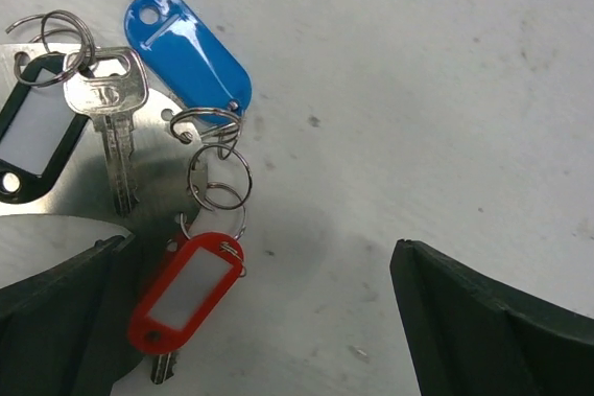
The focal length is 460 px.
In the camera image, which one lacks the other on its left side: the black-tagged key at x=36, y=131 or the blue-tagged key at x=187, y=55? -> The black-tagged key.
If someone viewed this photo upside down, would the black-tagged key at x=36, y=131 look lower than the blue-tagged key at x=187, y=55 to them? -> No.
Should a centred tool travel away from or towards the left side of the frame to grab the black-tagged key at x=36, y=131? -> Towards.
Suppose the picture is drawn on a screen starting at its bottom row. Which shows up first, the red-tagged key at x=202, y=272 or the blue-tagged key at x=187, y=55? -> The red-tagged key.
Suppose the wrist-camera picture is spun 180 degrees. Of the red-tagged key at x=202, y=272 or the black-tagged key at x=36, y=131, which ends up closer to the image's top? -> The red-tagged key.
